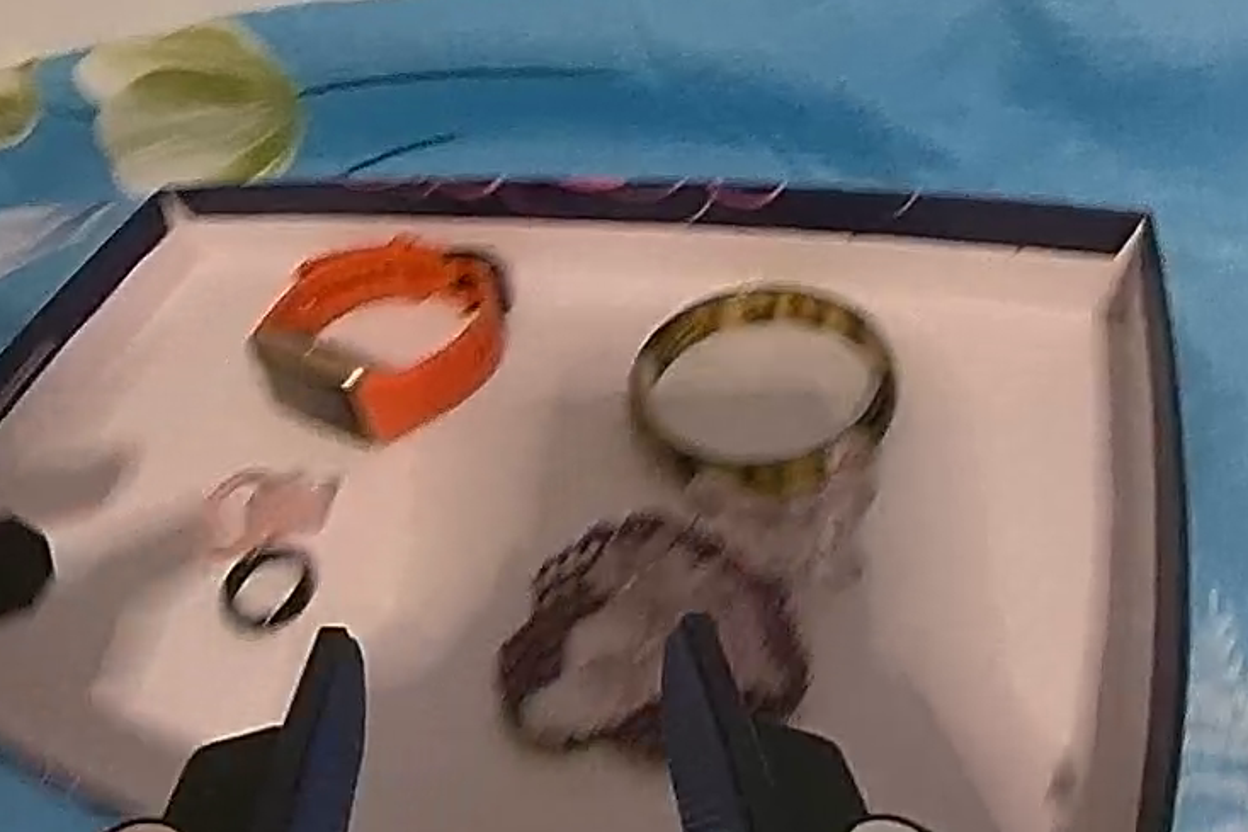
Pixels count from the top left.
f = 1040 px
Q: To tow the orange watch closer to the centre of the photo, which side of it should the rope be tied to, right or left?
1. left 2. right
A: 2
Q: Would the orange watch mostly fit inside a crop of the image's left half?
1. yes 2. no
A: 1
